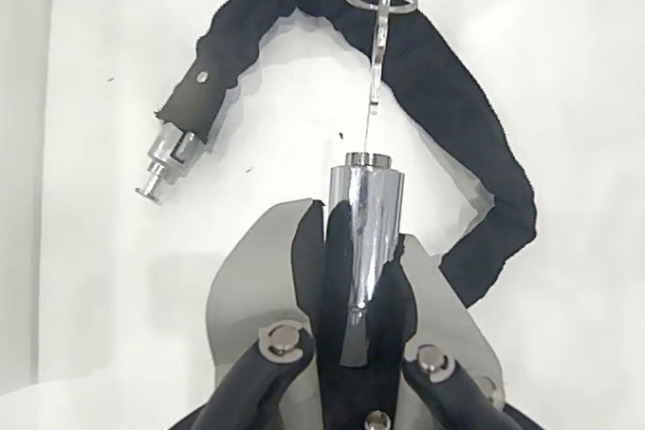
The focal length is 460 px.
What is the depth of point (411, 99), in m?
0.22
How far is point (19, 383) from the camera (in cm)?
18.1
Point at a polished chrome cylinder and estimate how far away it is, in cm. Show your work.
Location: (366, 182)
Endpoints: (351, 366), (369, 154)
Span in pixels = sqrt((369 - 351)^2 + (366 - 154)^2) = 213 px
Actual span: about 5.1 cm
Depth = focal length * actual span / span in pixels = 460 * 5.1 / 213 = 11.0 cm
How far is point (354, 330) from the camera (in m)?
0.10
